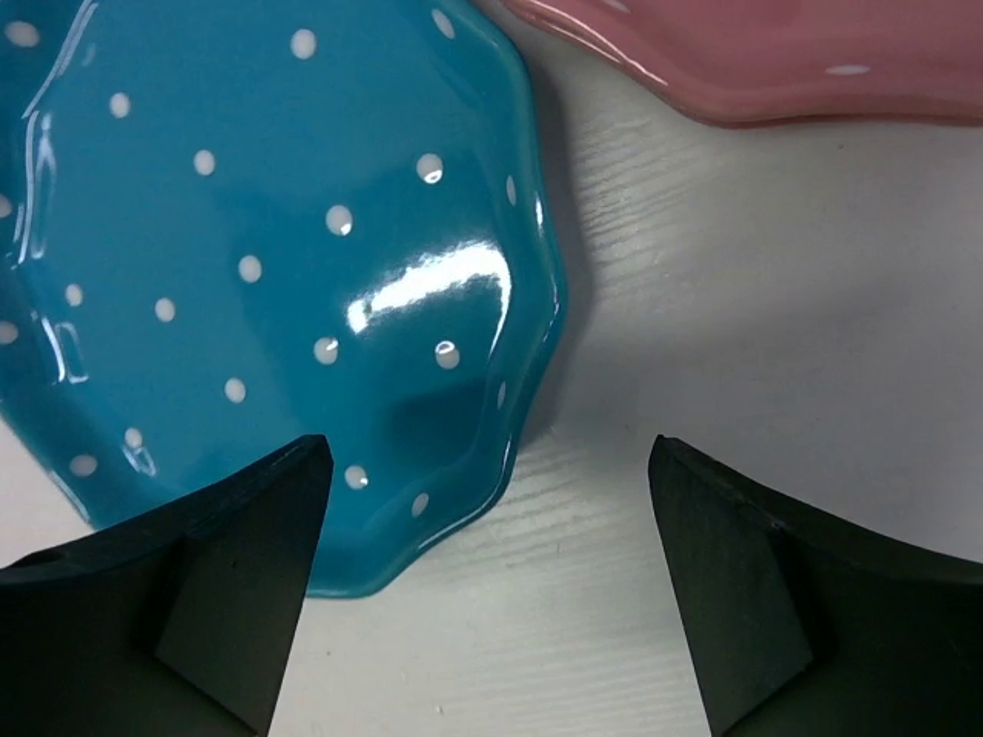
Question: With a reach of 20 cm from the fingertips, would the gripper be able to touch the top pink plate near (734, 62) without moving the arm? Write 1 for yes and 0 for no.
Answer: 1

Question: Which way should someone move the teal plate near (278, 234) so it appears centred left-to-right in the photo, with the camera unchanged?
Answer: Right

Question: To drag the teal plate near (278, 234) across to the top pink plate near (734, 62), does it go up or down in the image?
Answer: Up

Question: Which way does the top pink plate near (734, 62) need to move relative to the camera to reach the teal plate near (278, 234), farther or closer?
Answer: Farther

